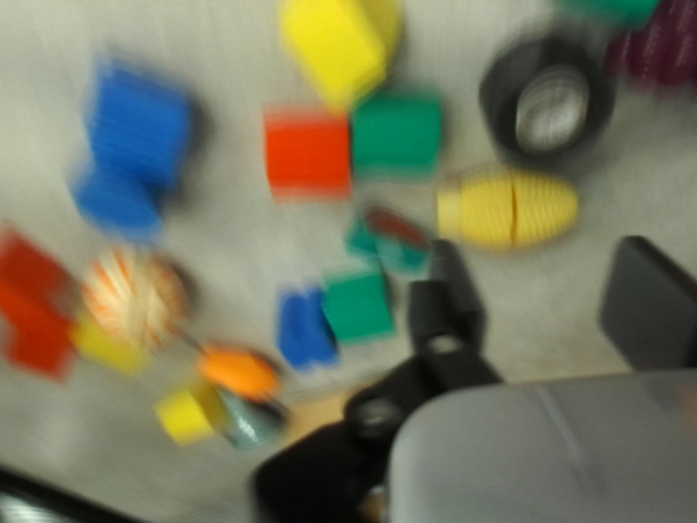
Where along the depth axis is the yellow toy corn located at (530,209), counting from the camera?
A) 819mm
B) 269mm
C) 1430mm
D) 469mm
B
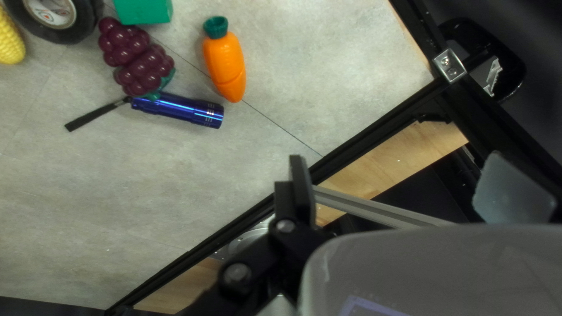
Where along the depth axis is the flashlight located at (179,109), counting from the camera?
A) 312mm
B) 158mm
A
